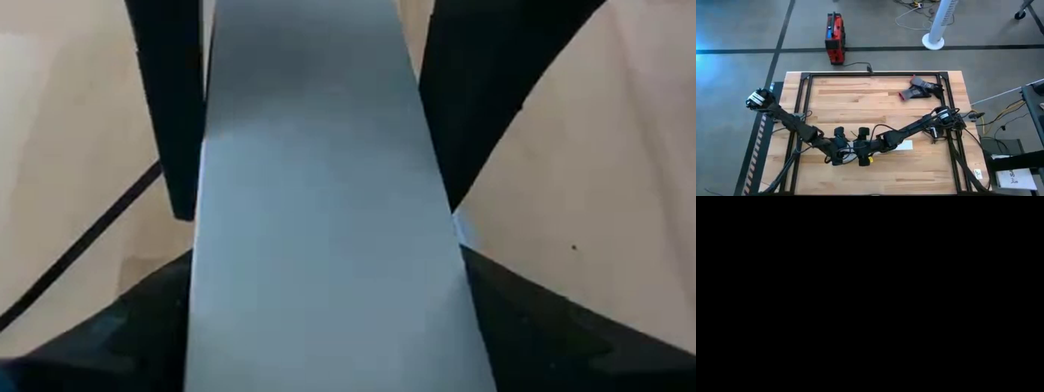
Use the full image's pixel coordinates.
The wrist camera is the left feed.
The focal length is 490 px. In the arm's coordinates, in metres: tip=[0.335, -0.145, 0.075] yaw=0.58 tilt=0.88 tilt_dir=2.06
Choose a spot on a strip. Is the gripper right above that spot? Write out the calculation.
Strip: at (311, 171)
Going straight down, the gripper lands at: (330, 258)
Offset right in the picture: about -0.008 m
Offset up in the picture: about 0.009 m
Picture right, in the arm's axes = (cos(yaw), sin(yaw)) = (cos(0.58), sin(0.58)) = (0.836, 0.548)
Picture up, in the arm's axes = (-sin(yaw), cos(yaw)) = (-0.548, 0.836)
Move = offset right * picture right + offset up * picture up = -0.008 * (0.836, 0.548) + 0.009 * (-0.548, 0.836) = (-0.012, 0.003) m
Goal = tip + move = (0.335, -0.145) + (-0.012, 0.003) = (0.323, -0.142) m
Length of the move = sqrt((-0.012)^2 + 0.003^2) = 0.012 m
Lined up (within 0.02 m)? 0.012 < 0.02, so yes
